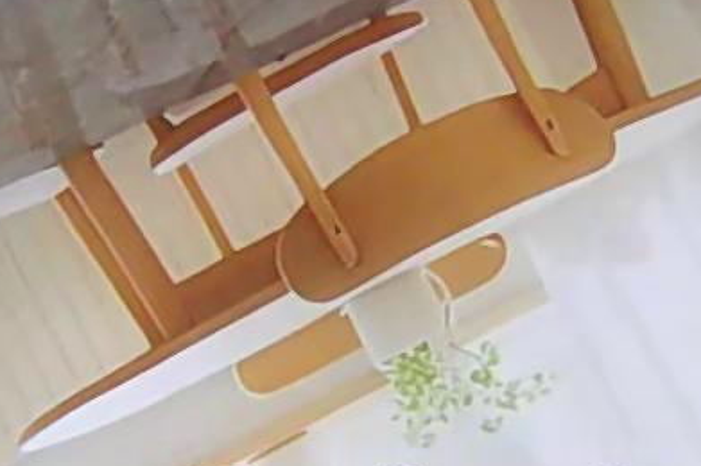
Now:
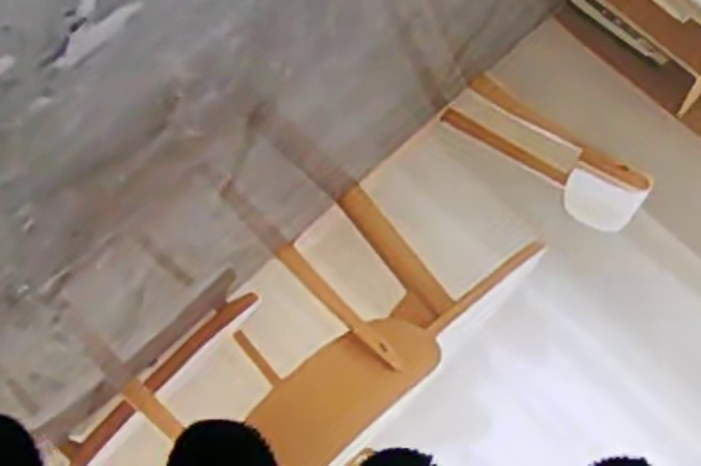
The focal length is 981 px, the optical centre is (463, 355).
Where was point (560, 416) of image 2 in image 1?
out of view
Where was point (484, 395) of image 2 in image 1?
[651, 217]
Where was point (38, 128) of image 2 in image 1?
out of view
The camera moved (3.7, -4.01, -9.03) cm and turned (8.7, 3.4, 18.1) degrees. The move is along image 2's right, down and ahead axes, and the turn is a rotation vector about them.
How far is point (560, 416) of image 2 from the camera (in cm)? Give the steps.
Match in image 1: out of view, so can't triangulate
Estimated depth ≈ 58.2 cm
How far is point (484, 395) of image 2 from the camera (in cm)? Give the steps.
Match in image 1: (651, 217)
Lens distortion: small
With the camera's turn undone = (651, 217) rotated by (-8.7, -3.4, -18.1) degrees = (562, 324)
Parallax in x = 562 − 484 = 78 px
Pixels from centre = 562 − 463 = 99 px
Depth = (focal length × move right − pixels from centre × move ahead) ÷ parallax = (981 × 3.7 − 99 × (-9.03)) ÷ 78 = (3629.7 − (-893.97)) ÷ 78 = 4523.67 ÷ 78 = 58.0 cm
